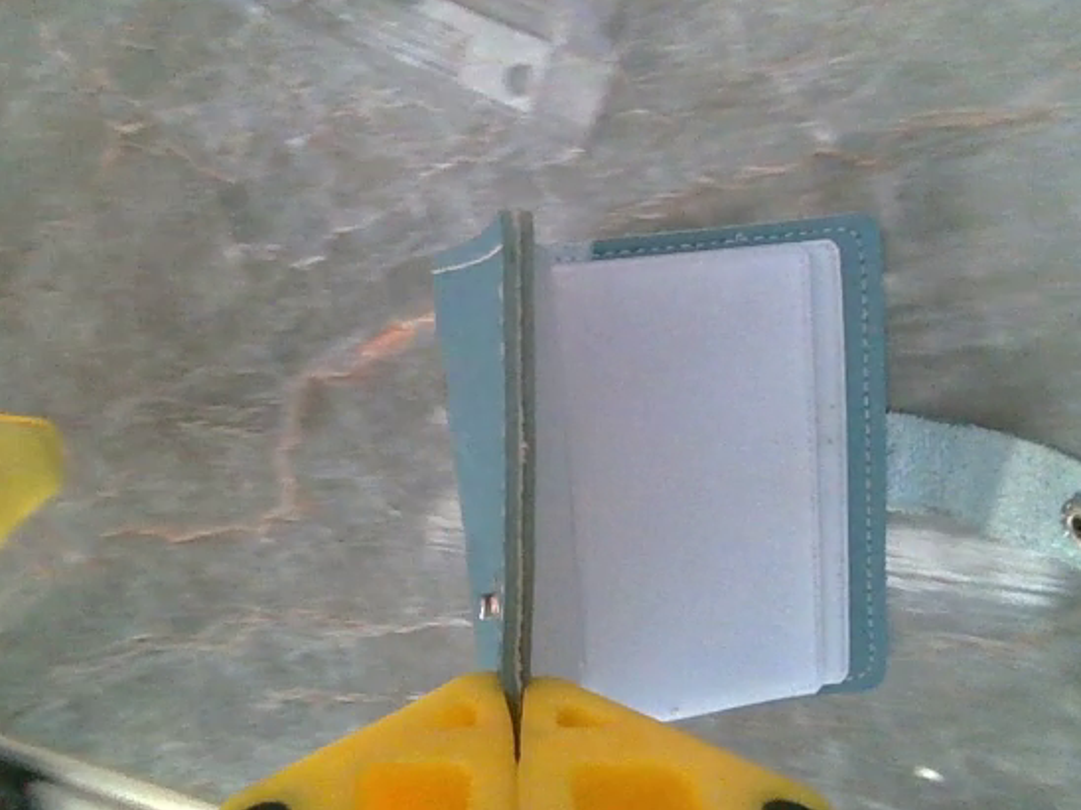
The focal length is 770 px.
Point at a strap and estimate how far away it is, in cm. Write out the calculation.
Position in the image: (1028, 495)
Opposite edges: (1002, 541), (1035, 444)
Size in pixels = √((1035 − 1002)² + (541 − 444)²) = 102 px
Physical size ≈ 2.1 cm
Depth = focal length × physical size / size in pixels = 770 × 2.1 / 102 = 15.9 cm
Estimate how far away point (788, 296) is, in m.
0.15
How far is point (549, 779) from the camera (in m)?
0.07
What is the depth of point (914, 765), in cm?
18.1
